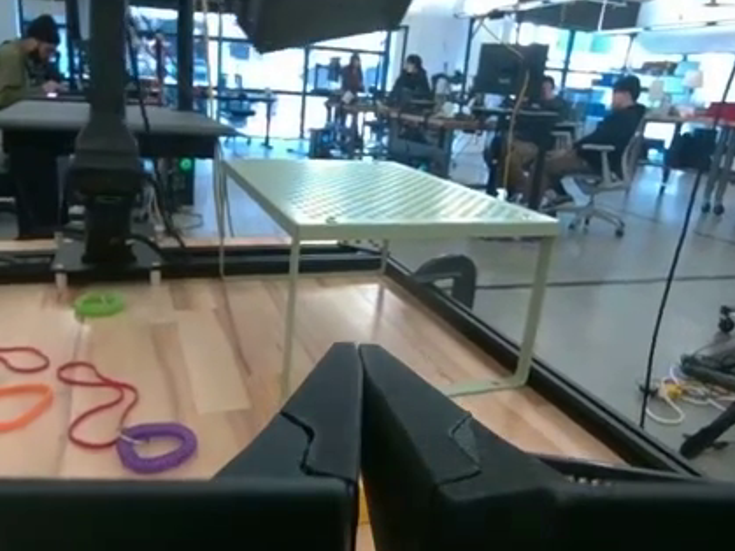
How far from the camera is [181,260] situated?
0.701m

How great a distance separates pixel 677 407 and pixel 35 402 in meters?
2.377

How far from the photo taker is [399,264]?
78.1cm

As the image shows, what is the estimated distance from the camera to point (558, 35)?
4.840 m

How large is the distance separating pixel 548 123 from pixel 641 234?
1312 millimetres

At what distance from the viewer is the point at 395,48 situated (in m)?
4.704

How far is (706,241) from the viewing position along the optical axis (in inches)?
185.09

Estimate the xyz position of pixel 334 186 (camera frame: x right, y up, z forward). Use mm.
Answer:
(-33, 85, 547)

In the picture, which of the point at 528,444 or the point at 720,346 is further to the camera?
the point at 720,346

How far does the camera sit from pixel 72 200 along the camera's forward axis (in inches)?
24.73

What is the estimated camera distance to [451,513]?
5.7 cm

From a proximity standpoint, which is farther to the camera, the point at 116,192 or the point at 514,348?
the point at 116,192

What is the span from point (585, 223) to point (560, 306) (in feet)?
6.994

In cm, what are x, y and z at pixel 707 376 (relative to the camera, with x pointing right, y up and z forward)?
(140.4, -41.9, 250.9)

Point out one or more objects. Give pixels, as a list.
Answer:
- table (79, 118)

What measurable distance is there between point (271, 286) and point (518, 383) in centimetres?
32.0

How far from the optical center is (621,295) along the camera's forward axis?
3.493 metres

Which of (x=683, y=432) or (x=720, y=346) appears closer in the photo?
(x=683, y=432)
